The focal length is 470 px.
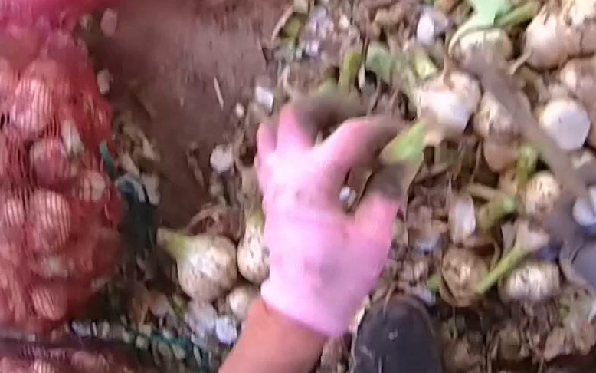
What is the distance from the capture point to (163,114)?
521 mm

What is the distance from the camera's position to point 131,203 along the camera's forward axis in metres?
0.517

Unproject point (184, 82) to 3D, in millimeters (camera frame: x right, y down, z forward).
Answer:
(-130, -111, 509)

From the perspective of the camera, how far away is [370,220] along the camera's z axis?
0.832 ft

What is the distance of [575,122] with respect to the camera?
13.21 inches

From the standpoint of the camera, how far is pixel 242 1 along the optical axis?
0.486 metres

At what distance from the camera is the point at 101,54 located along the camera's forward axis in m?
0.541

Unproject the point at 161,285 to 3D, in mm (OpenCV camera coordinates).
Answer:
(-163, 119, 534)

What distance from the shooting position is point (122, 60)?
52.3 cm

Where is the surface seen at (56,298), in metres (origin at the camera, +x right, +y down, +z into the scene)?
(-0.250, 0.122, 0.429)

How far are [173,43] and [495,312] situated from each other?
46.0 centimetres

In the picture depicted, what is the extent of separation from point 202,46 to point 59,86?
17.0 centimetres

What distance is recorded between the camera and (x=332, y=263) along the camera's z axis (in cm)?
24.5

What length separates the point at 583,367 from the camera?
41.3cm
